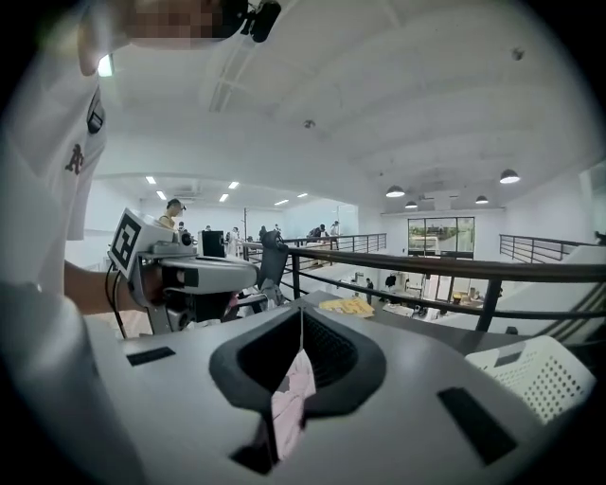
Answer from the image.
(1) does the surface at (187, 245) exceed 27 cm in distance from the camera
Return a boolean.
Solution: false
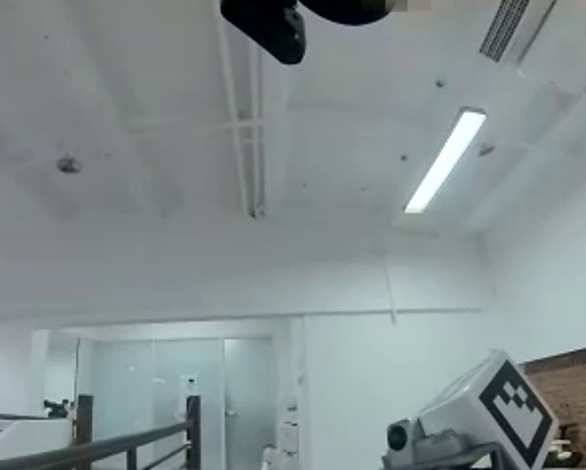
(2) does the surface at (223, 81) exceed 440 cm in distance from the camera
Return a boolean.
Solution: false
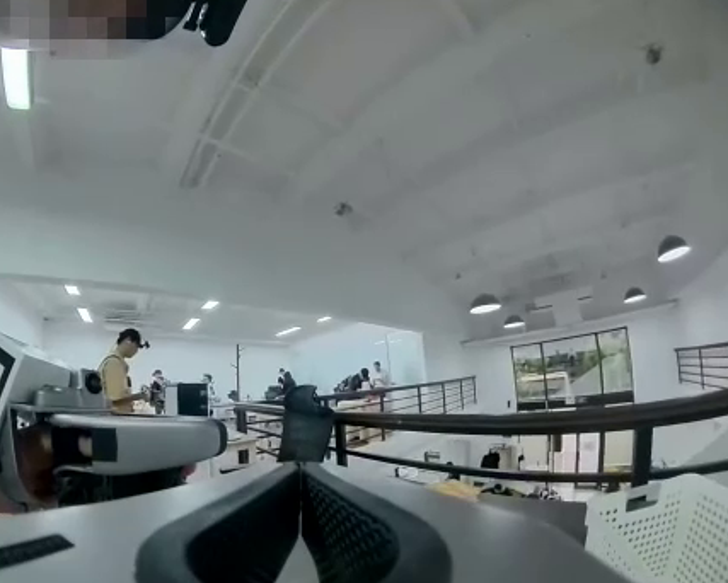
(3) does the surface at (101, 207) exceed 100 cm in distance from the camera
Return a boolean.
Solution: true
